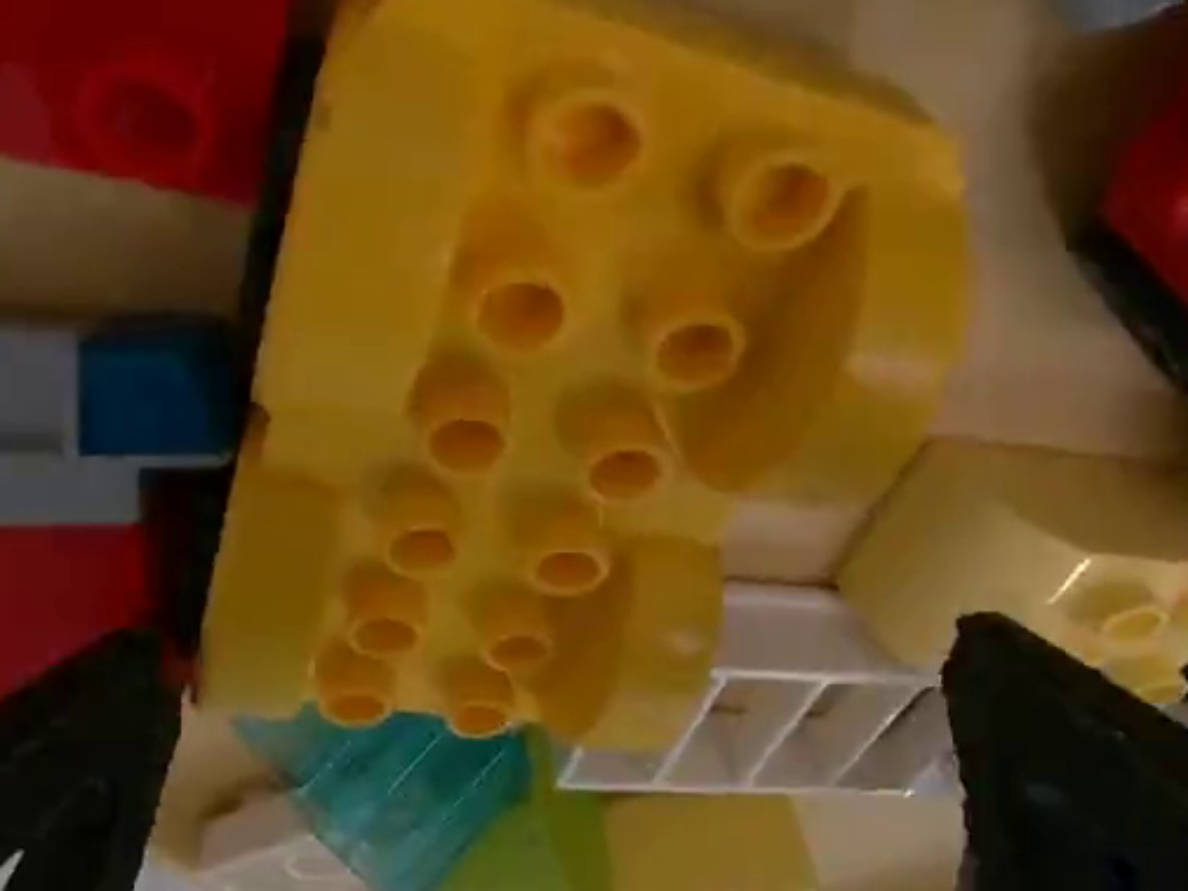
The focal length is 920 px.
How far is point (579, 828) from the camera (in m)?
0.16
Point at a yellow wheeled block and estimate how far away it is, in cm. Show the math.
Pixel: (619, 278)
Opposite edges: (268, 310), (916, 444)
Size in the image = √((916 - 268)² + (444 - 310)²) = 662 px
True size ≈ 5.8 cm
Distance = focal length · true size / size in the image = 920 · 5.8 / 662 = 8.1 cm
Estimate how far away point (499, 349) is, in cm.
7.9
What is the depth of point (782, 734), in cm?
14.8
